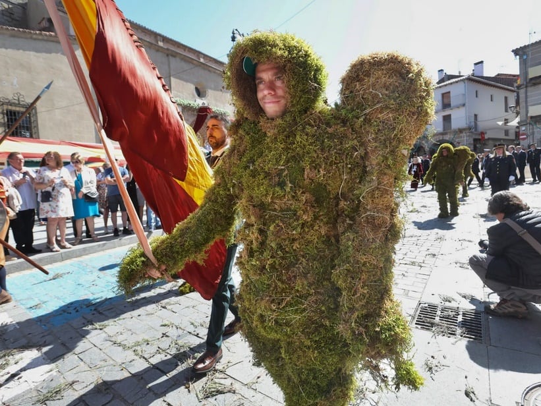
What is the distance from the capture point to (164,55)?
72.4ft

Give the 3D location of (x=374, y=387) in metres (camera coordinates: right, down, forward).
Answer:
(0.83, 1.46, 2.47)

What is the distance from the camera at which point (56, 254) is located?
6443mm

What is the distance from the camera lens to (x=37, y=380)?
2.80 meters

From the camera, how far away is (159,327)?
3.67 m

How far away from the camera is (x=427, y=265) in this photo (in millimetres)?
5106

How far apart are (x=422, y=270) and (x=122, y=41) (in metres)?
4.90

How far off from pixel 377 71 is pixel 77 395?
3.21 metres

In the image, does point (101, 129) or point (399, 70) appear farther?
point (101, 129)

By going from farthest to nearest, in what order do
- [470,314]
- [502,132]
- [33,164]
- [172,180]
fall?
1. [502,132]
2. [33,164]
3. [470,314]
4. [172,180]

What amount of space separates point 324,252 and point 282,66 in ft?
3.22

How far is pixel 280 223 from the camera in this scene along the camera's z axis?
1595 millimetres

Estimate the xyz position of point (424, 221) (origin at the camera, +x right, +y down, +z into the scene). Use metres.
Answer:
(4.27, 0.52, 8.58)

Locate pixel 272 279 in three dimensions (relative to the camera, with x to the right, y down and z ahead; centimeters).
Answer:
(1, 40, 162)

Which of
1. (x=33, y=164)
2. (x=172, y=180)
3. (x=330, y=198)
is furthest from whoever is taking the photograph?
(x=33, y=164)

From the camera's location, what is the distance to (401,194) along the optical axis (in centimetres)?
146

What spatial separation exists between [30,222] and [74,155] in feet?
5.69

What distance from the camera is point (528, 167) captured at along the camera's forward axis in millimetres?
21108

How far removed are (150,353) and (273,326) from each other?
2117 mm

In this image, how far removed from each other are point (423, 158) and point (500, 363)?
66.3 feet

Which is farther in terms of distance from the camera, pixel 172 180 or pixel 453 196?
pixel 453 196

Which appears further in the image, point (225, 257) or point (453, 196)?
point (453, 196)

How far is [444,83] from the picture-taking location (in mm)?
34829
